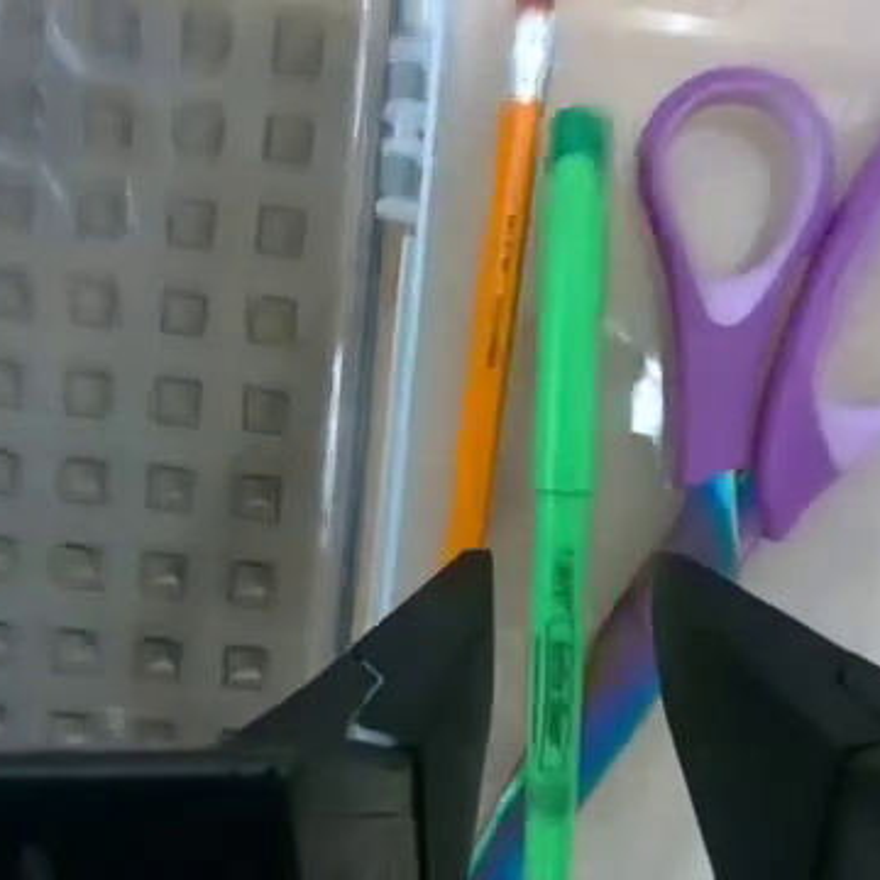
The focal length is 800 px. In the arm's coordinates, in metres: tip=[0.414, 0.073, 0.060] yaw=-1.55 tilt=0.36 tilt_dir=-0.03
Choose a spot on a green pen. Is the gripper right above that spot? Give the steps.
Green pen: at (565, 441)
Going straight down, the gripper lands at: (560, 563)
Gap right in the image ≈ 0.000 m
Gap up in the image ≈ 0.021 m
Image right, in the arm's axes = (cos(yaw), sin(yaw)) = (cos(-1.55), sin(-1.55)) = (0.021, -1.000)
Image up, in the arm's axes = (-sin(yaw), cos(yaw)) = (1.000, 0.021)
Move = gap right × image right + gap up × image up = 0.000 × (0.021, -1.000) + 0.021 × (1.000, 0.021) = (0.021, 0.000) m
Goal = tip + move = (0.414, 0.073) + (0.021, 0.000) = (0.435, 0.073) m
Length of the move = √(0.021² + 0.000²) = 0.021 m
Lined up (within 0.02 m)? 0.021 ≥ 0.02, so no
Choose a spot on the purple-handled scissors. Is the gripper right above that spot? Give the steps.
Purple-handled scissors: at (839, 270)
Going straight down, the gripper lands at: (560, 563)
Gap right in the image ≈ 0.053 m
Gap up in the image ≈ 0.053 m
Image right, in the arm's axes = (cos(yaw), sin(yaw)) = (cos(-1.55), sin(-1.55)) = (0.021, -1.000)
Image up, in the arm's axes = (-sin(yaw), cos(yaw)) = (1.000, 0.021)
Move = gap right × image right + gap up × image up = 0.053 × (0.021, -1.000) + 0.053 × (1.000, 0.021) = (0.054, -0.052) m
Goal = tip + move = (0.414, 0.073) + (0.054, -0.052) = (0.468, 0.021) m
Length of the move = √(0.054² + (-0.052)²) = 0.075 m
Lined up (within 0.02 m)? 0.075 ≥ 0.02, so no
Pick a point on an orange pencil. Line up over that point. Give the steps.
Orange pencil: at (495, 319)
Going straight down, the gripper lands at: (560, 563)
Gap right in the image ≈ -0.011 m
Gap up in the image ≈ 0.043 m
Image right, in the arm's axes = (cos(yaw), sin(yaw)) = (cos(-1.55), sin(-1.55)) = (0.021, -1.000)
Image up, in the arm's axes = (-sin(yaw), cos(yaw)) = (1.000, 0.021)
Move = gap right × image right + gap up × image up = -0.011 × (0.021, -1.000) + 0.043 × (1.000, 0.021) = (0.043, 0.012) m
Goal = tip + move = (0.414, 0.073) + (0.043, 0.012) = (0.457, 0.085) m
Length of the move = √(0.043² + 0.012²) = 0.045 m
Lined up already (within 0.02 m)? 0.045 ≥ 0.02, so no
